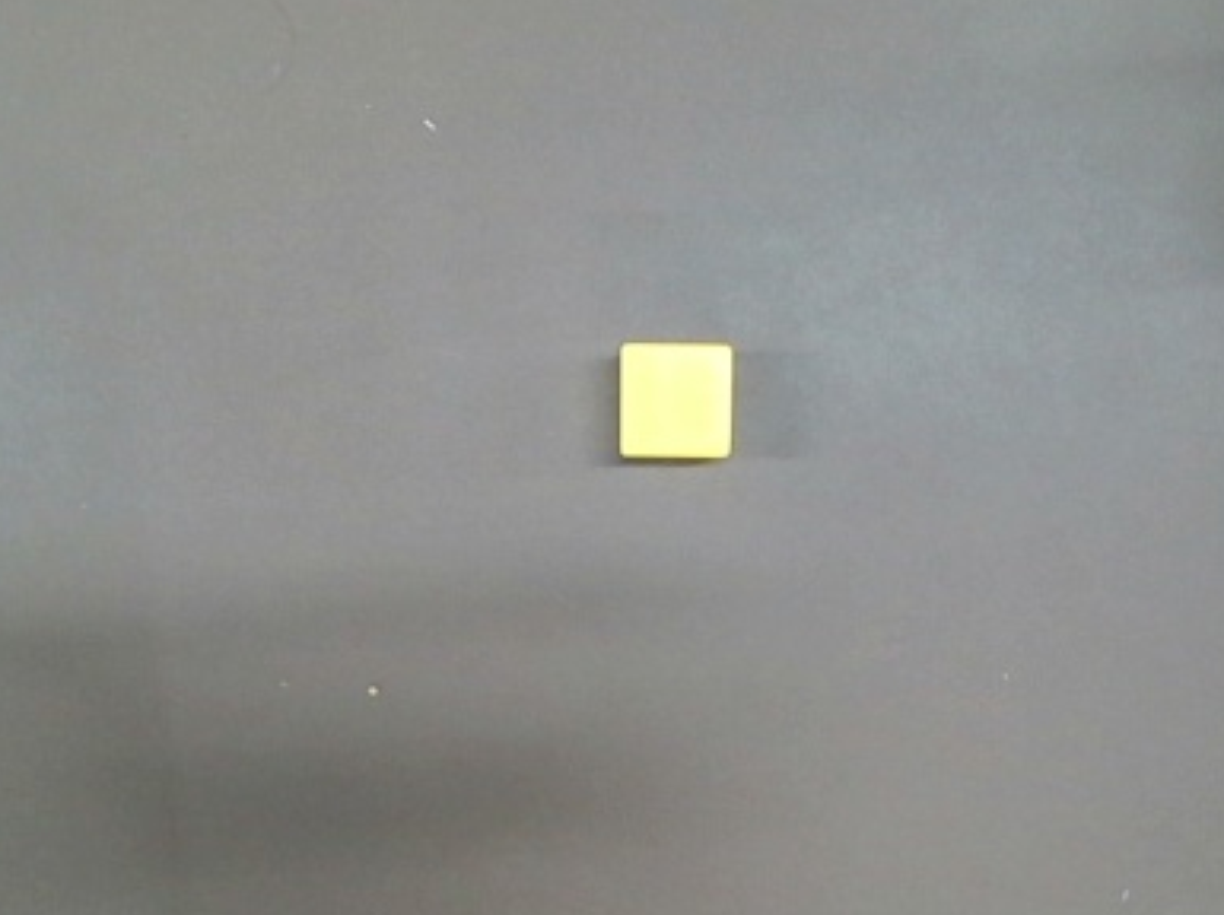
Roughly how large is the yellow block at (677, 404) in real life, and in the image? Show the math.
Actual size ~ 5.1 cm
Edge pixels: (677, 344), (677, 459)
Size in pixels = 459 - 344 = 115 px
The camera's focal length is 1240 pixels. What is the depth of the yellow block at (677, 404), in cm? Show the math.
Depth = focal length * actual size / size in pixels = 1240 * 5.1 / 115 = 55.0 cm
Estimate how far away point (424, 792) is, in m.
0.624
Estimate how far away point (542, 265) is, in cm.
58.7
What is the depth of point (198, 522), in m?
0.609
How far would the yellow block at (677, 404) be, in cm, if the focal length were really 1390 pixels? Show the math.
Depth = focal length * actual size / size in pixels = 1390 * 5.1 / 115 = 61.6 cm
